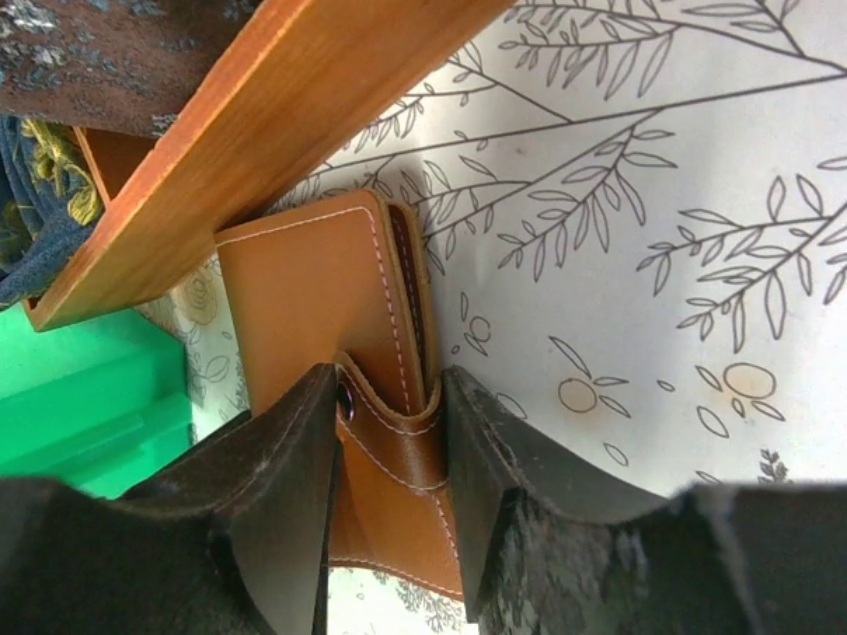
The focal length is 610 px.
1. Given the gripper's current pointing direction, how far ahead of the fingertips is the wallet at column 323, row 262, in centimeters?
2 cm more.
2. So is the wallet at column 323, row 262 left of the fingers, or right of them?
Left, as far as I can tell.
